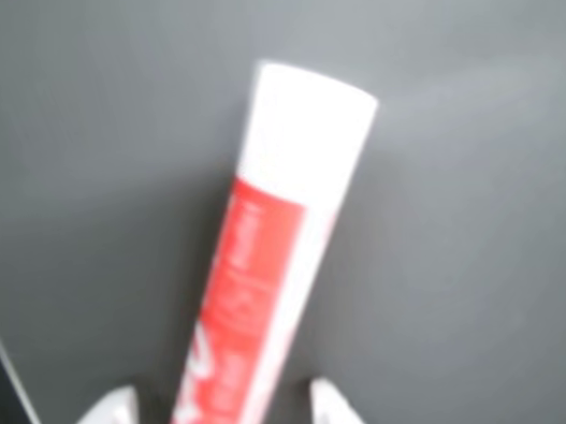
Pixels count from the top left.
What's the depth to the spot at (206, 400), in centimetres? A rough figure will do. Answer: Approx. 8 cm
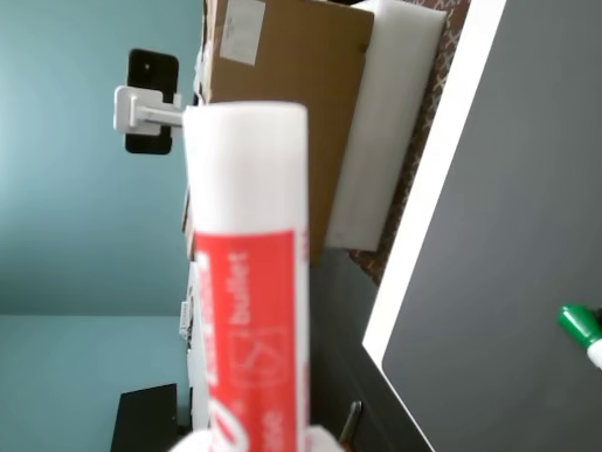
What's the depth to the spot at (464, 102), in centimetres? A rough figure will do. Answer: Approx. 40 cm
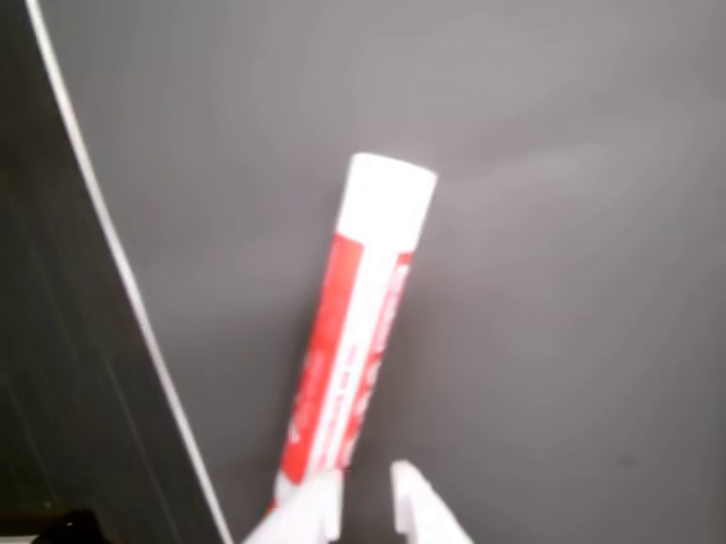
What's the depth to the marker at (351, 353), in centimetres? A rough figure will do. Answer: Approx. 9 cm
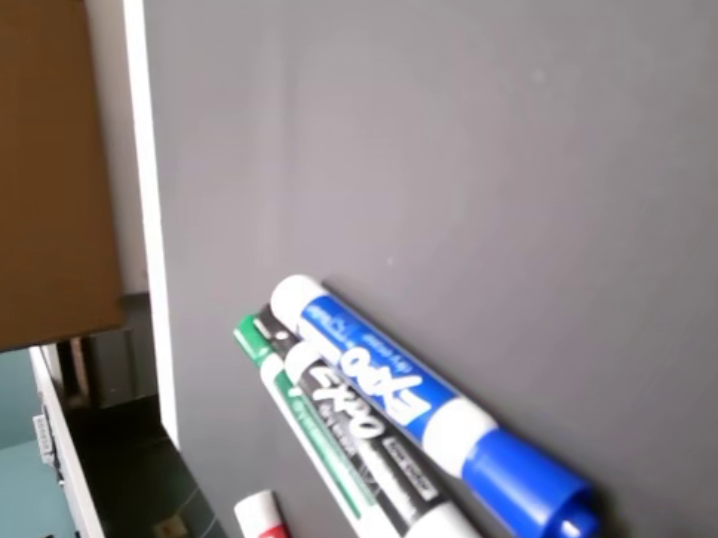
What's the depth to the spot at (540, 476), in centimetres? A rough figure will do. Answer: Approx. 10 cm
